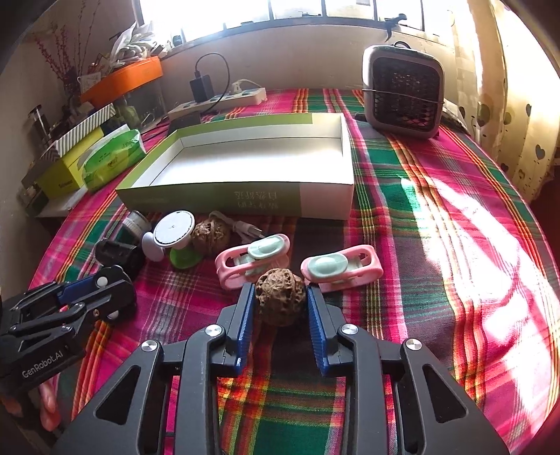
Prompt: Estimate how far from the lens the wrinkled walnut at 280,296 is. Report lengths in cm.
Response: That's 10.4 centimetres.

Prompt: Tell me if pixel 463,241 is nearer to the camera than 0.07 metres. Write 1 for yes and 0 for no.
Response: 0

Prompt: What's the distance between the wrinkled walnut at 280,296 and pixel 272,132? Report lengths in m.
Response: I'd say 0.225 metres.

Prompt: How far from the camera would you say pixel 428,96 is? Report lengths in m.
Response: It's 0.185 metres away.

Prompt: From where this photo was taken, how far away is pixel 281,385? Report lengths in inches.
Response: That's 3.8 inches.

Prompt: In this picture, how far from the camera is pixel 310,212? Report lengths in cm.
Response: Approximately 16.2 centimetres.

